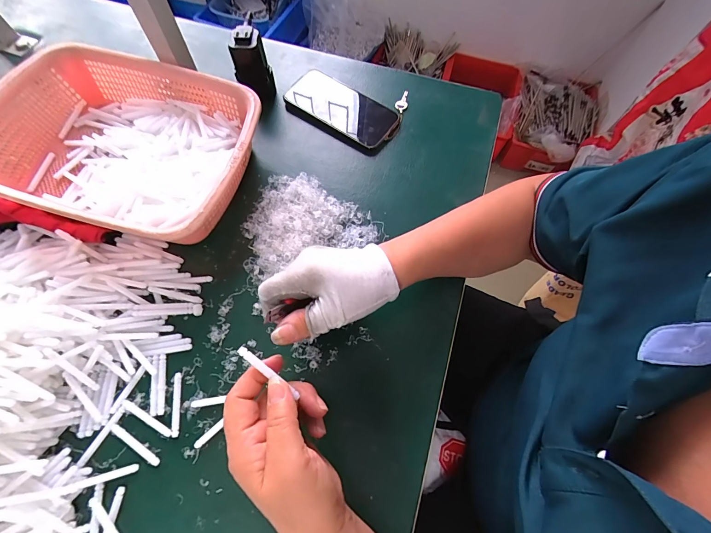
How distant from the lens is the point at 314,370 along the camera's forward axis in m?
0.346

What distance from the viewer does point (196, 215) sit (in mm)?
333

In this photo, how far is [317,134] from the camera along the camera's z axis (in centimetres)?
46.8

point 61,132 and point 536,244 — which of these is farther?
point 61,132

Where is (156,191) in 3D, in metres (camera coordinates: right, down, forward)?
(-0.226, -0.086, 0.376)

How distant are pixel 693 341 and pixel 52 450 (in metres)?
0.491

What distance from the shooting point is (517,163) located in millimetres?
1335

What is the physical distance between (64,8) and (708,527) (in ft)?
3.068

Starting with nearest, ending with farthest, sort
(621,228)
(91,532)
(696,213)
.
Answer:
1. (696,213)
2. (621,228)
3. (91,532)

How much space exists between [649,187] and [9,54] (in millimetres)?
831

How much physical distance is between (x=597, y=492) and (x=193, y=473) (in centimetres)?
32.1

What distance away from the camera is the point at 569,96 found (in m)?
1.305

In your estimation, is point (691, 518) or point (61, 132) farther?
point (61, 132)

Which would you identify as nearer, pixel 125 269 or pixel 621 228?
pixel 621 228

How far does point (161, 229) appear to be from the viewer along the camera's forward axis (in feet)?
1.079

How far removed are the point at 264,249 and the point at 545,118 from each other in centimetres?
131.5

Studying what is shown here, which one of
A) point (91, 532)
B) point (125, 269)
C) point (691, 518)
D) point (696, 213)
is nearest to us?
point (691, 518)

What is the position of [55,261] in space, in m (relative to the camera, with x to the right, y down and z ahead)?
(-0.324, -0.006, 0.357)

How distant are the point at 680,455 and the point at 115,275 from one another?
1.584ft

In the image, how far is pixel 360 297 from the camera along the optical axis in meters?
0.272

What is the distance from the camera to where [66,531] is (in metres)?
0.282

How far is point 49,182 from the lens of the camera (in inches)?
15.98

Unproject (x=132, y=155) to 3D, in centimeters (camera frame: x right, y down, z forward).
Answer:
(-27.2, -13.5, 40.4)
